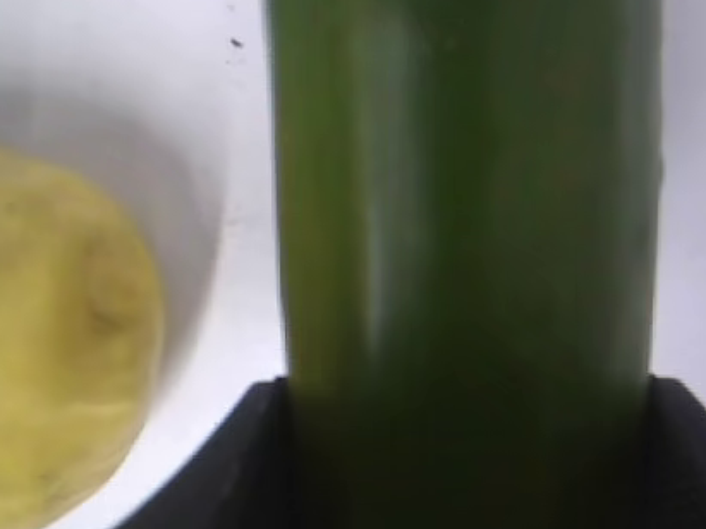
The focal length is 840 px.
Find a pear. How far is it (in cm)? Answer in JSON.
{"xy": [21, 354], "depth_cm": 13.1}
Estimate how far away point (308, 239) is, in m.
0.097
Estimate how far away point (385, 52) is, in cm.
8.6
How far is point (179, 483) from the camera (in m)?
0.088
